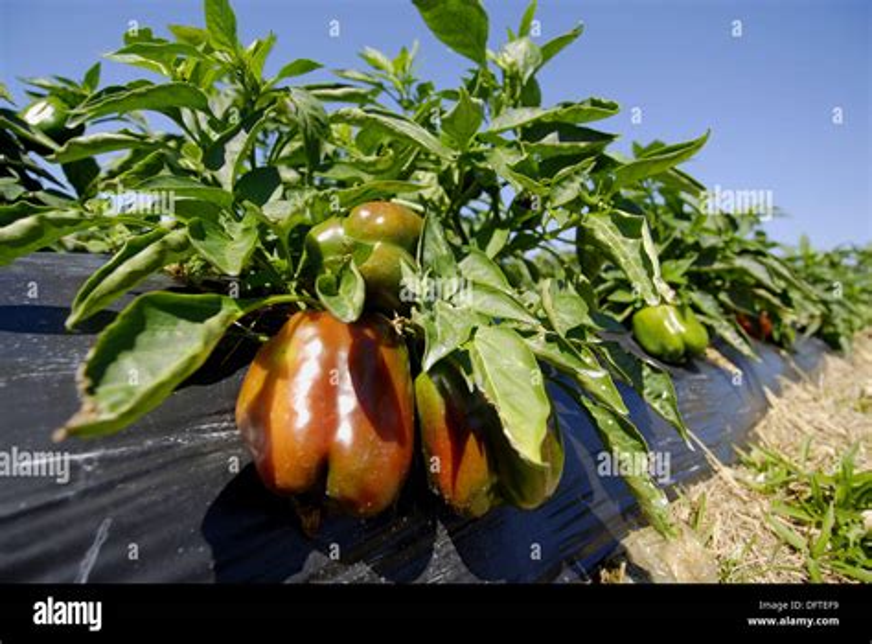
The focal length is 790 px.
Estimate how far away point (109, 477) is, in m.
0.417
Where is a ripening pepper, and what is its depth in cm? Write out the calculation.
Location: (332, 411)
Edge pixels: (309, 311), (352, 514)
Size in pixels = sqrt((352 - 309)^2 + (514 - 311)^2) = 208 px
True size ≈ 10.9 cm
Depth = focal length * true size / size in pixels = 790 * 10.9 / 208 = 41.4 cm
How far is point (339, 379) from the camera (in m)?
0.422
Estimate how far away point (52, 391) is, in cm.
45.2
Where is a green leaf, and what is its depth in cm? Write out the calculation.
Location: (148, 357)
Edge pixels: (57, 437), (219, 295)
Size in pixels = sqrt((219 - 57)^2 + (437 - 295)^2) = 215 px
True size ≈ 9.7 cm
Depth = focal length * true size / size in pixels = 790 * 9.7 / 215 = 35.6 cm
